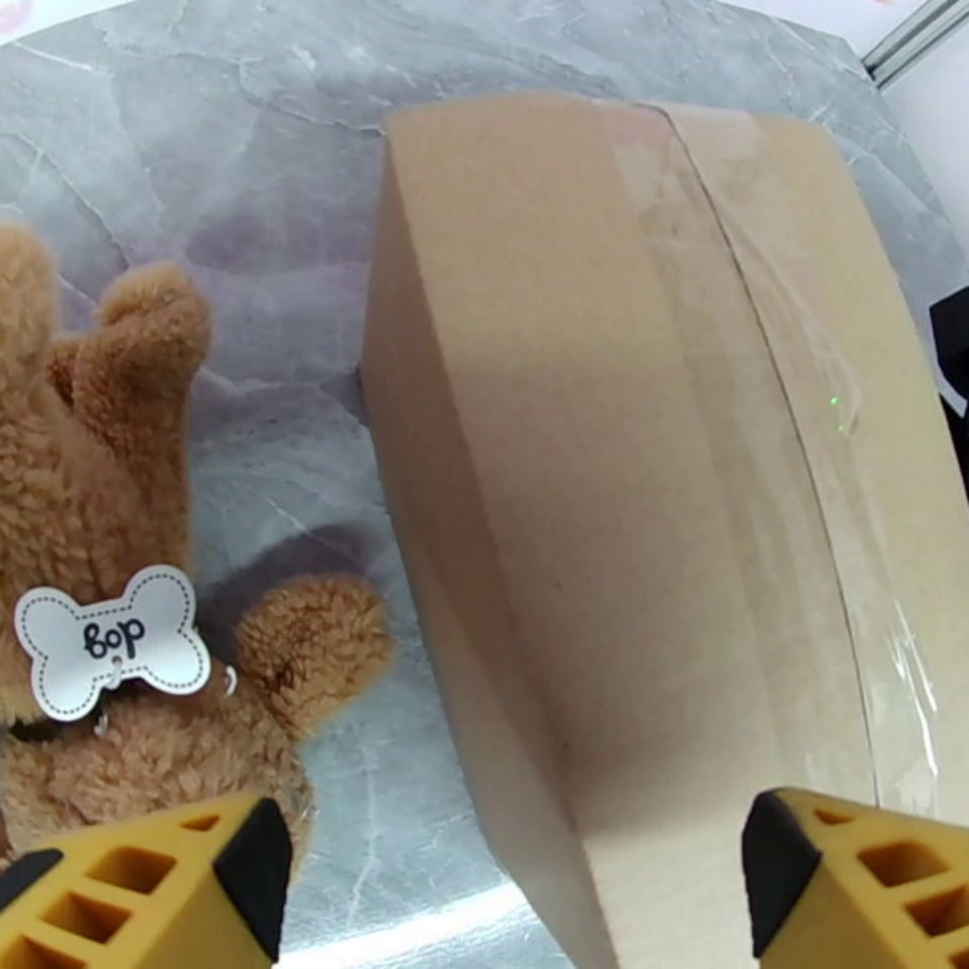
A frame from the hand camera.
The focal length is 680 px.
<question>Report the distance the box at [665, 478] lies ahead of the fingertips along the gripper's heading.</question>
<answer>5.6 cm.</answer>
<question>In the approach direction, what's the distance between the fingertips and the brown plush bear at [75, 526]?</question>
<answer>6.3 cm.</answer>
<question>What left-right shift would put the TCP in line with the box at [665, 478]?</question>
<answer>Right 2.5 cm.</answer>
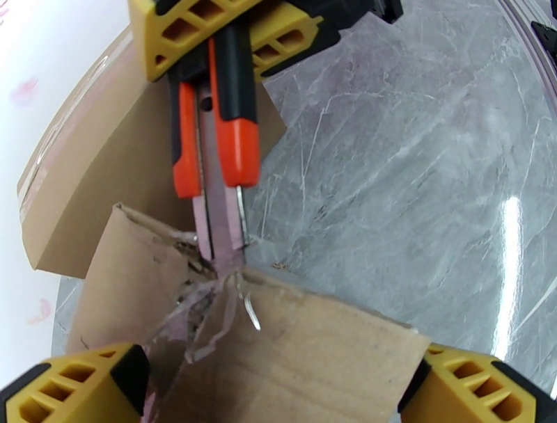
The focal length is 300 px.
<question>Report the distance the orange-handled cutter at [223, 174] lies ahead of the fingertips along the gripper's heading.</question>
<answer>2.5 cm.</answer>
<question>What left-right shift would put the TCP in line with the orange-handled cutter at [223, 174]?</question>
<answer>Left 1.7 cm.</answer>
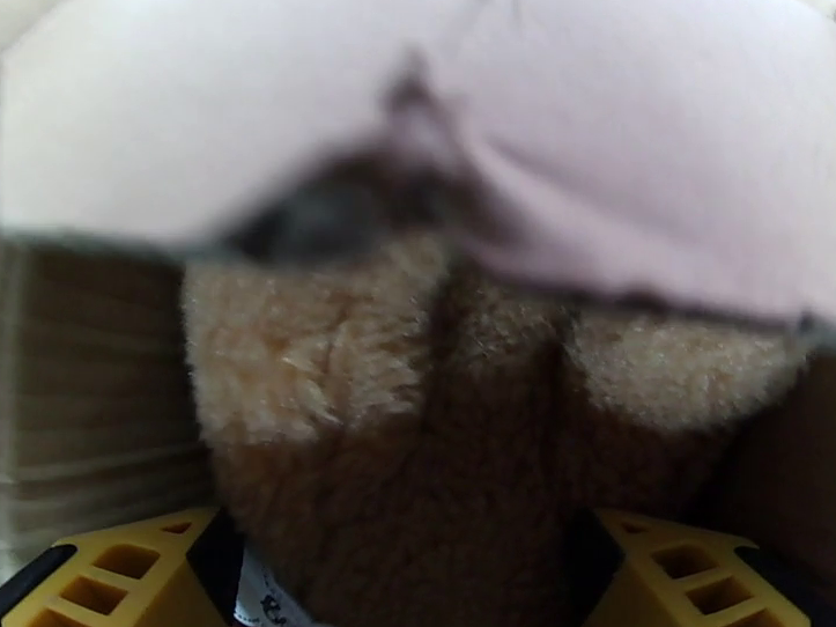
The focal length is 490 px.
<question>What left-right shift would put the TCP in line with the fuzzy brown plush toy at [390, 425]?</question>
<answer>Left 0.4 cm.</answer>
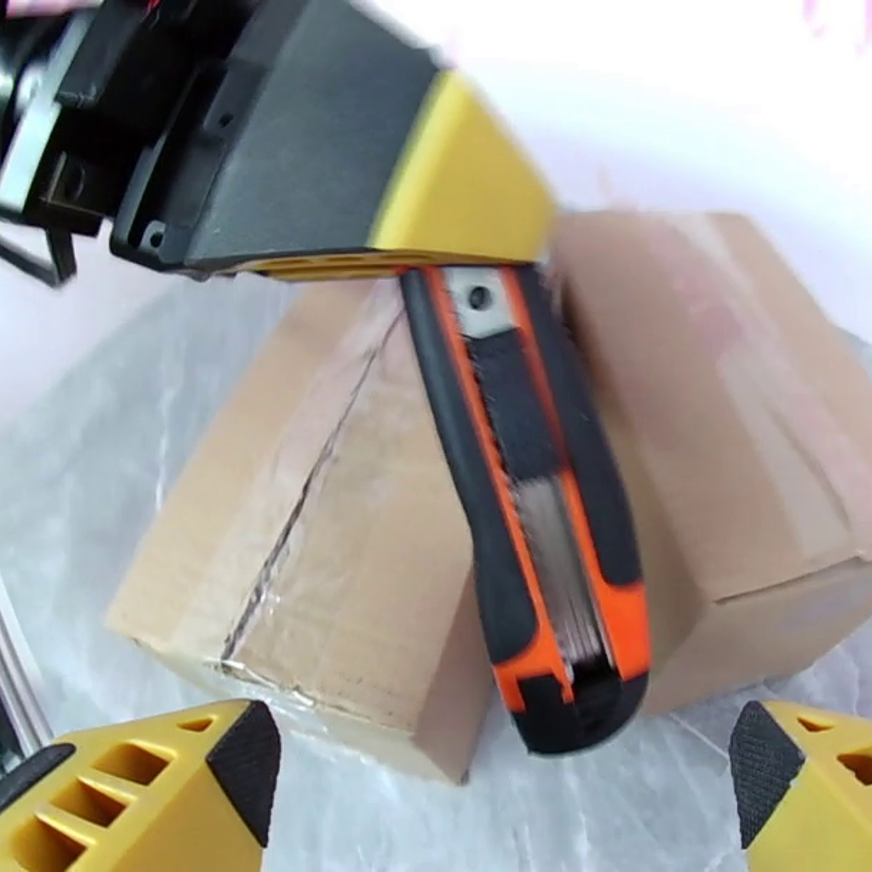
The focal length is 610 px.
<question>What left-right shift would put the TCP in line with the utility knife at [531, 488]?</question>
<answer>Right 0.4 cm.</answer>
